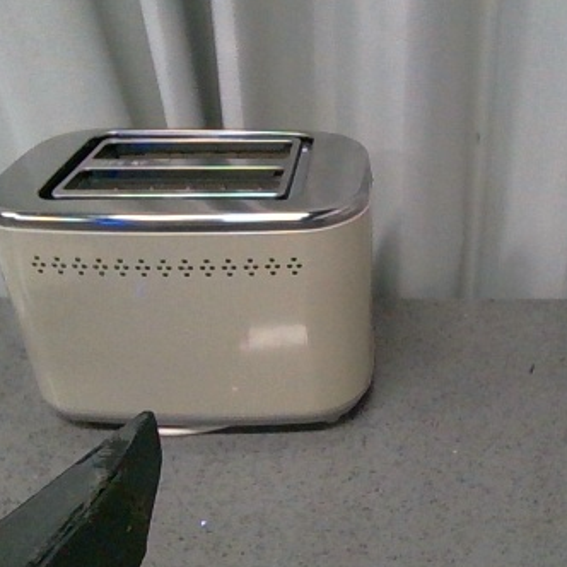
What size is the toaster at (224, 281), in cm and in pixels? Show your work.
Physical span ≈ 23.5 cm
Edges: (5, 281), (371, 281)
Span in the image = 371 − 5 = 366 px
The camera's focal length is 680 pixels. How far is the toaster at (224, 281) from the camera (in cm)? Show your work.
Depth = focal length × physical span ÷ span in the image = 680 × 23.5 ÷ 366 = 43.7 cm
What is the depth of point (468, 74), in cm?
57.7
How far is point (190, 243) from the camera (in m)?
0.409
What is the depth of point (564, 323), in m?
0.624
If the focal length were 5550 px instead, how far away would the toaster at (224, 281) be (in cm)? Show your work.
Depth = focal length × physical span ÷ span in the image = 5550 × 23.5 ÷ 366 = 356.4 cm
